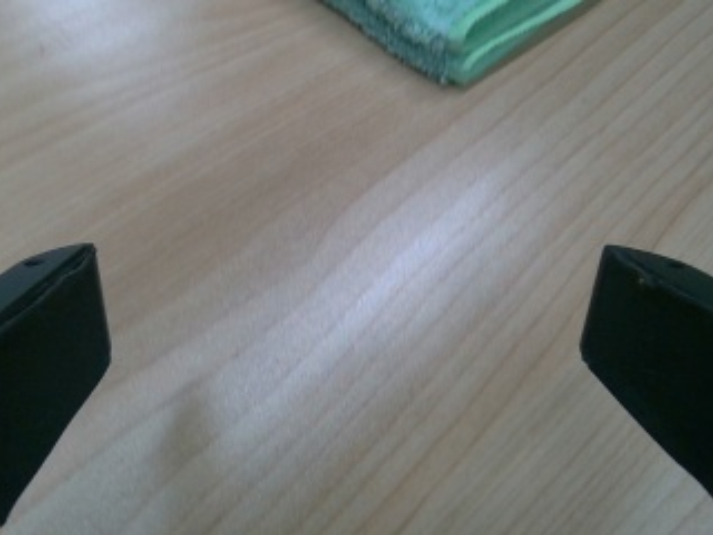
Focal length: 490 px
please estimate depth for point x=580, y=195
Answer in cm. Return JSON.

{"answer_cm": 16.4}

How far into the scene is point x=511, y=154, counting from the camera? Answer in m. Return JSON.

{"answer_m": 0.170}

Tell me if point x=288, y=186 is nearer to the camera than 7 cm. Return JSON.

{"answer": false}

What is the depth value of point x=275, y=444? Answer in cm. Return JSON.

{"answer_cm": 12.0}

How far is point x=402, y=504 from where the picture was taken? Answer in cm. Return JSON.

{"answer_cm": 11.7}

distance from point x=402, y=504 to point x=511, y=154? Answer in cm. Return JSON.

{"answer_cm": 11.7}

